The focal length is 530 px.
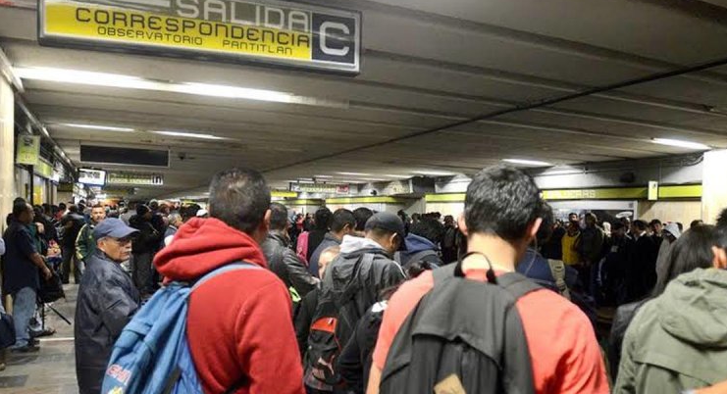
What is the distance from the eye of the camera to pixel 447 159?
1335 cm

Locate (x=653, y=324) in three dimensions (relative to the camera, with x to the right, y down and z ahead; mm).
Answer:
(915, 404, 1668)

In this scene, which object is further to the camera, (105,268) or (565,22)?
(565,22)

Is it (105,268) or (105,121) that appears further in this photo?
(105,121)

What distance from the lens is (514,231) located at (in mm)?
1287

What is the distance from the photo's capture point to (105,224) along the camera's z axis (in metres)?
3.19

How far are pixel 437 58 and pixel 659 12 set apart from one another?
1.84 metres

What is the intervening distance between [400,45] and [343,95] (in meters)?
2.03

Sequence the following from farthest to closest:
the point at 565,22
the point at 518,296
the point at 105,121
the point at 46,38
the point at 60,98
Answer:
the point at 105,121 → the point at 60,98 → the point at 565,22 → the point at 46,38 → the point at 518,296

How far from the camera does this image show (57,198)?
57.8ft

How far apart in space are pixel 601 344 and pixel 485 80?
9.74 ft

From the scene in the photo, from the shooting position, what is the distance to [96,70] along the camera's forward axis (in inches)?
213

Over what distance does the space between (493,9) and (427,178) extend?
1570 cm

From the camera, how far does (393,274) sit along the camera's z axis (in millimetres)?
2907

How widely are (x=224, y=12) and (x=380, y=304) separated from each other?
1.88 m

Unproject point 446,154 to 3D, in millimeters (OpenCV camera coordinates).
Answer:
(1942, -994, 12286)

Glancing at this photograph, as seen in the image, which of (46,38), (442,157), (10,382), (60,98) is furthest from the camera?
(442,157)

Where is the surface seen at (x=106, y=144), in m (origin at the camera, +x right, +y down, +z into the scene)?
(-5.50, -1.12, 11.20)

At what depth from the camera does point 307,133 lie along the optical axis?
31.3ft

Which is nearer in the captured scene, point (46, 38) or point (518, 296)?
point (518, 296)

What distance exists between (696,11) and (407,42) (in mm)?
2125

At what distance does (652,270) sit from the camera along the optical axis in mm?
8412

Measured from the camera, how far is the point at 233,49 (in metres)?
3.02
